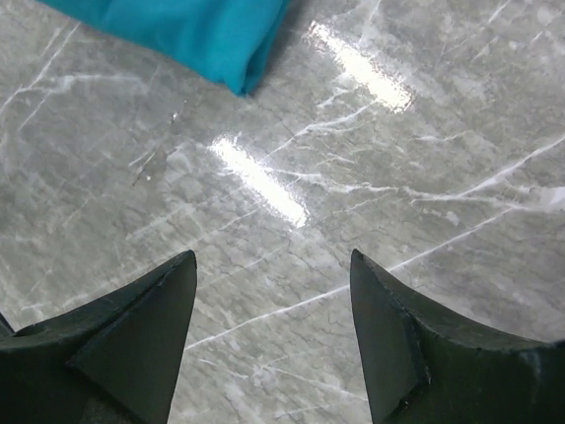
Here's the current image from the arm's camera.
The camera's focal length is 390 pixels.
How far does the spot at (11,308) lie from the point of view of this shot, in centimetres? 41.3 centimetres.
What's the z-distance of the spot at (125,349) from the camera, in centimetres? 8.5 centimetres.
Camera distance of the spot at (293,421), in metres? 0.291 metres.
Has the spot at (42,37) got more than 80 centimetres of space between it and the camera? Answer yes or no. No.
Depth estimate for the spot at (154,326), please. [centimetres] 10.2 centimetres.
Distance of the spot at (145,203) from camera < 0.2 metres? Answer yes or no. No.
